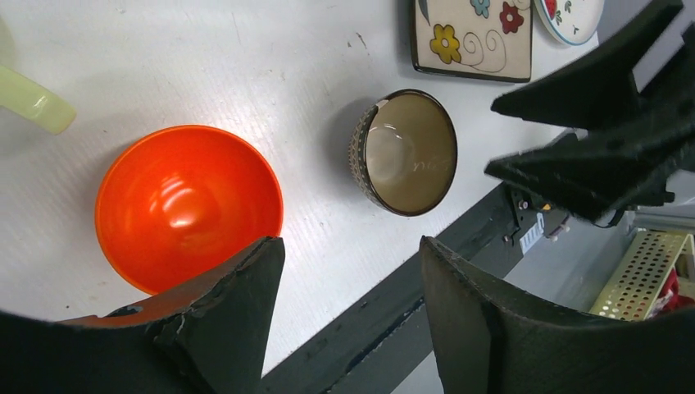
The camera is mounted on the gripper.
Q: You're trying to reach the orange bowl at [189, 199]. Move left or right?
A: left
Q: I'm aiming for the yellow-green mug: left or right from here?
A: left
Q: What is the forward (approach-axis) distance from the jaw tips to the yellow-green mug in metres?
A: 0.042
Q: Which way must you shift to be aligned with the tan bowl at [404, 135]: left or right?
A: right
